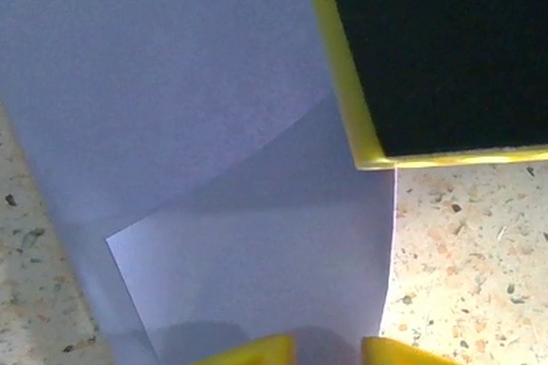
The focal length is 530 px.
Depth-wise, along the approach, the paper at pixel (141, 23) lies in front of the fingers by 8.3 centimetres.
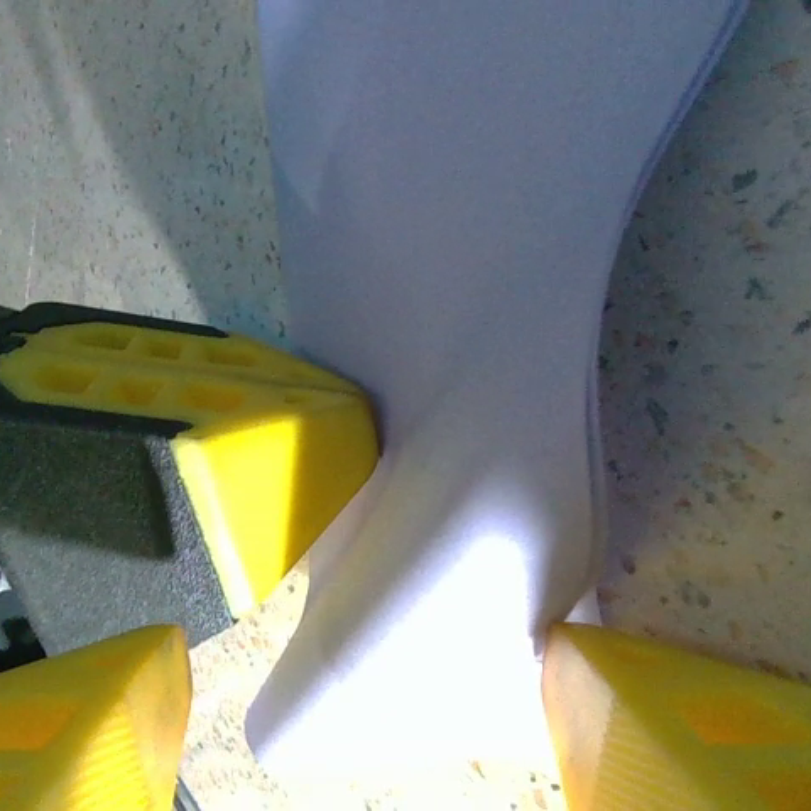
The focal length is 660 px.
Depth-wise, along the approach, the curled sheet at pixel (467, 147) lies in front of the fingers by 3.4 centimetres.
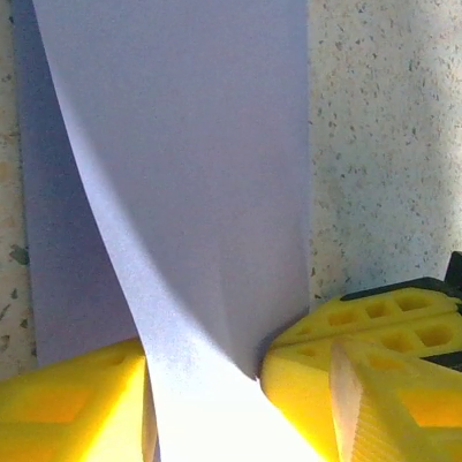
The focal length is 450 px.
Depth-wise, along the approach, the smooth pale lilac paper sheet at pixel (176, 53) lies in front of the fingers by 5.9 centimetres.
